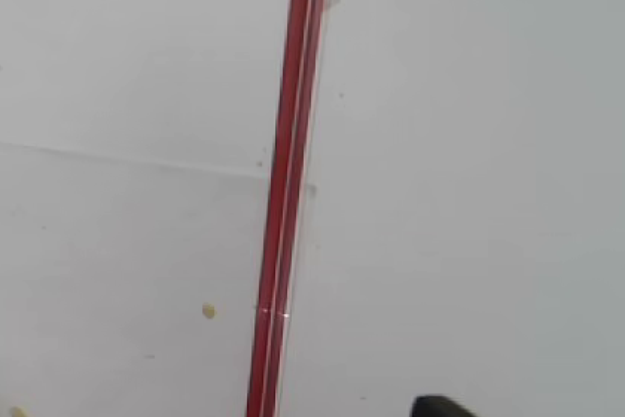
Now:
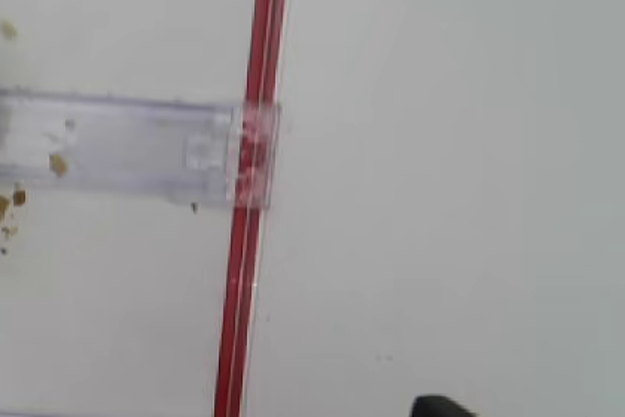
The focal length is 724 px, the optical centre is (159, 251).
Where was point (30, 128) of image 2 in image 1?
out of view
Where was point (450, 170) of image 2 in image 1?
out of view
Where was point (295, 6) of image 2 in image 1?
[284, 405]
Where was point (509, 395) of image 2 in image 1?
out of view
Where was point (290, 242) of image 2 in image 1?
out of view
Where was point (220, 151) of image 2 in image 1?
out of view
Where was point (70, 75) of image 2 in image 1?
out of view
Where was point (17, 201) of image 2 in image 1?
out of view
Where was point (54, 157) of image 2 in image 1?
out of view
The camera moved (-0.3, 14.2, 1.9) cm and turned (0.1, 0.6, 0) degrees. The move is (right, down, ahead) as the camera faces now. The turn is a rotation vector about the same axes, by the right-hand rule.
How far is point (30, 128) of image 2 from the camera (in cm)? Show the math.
Same point in image 1: out of view, so can't triangulate
Estimated depth ≈ 26.4 cm
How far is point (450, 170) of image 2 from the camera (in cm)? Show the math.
Same point in image 1: out of view, so can't triangulate
Estimated depth ≈ 26.3 cm
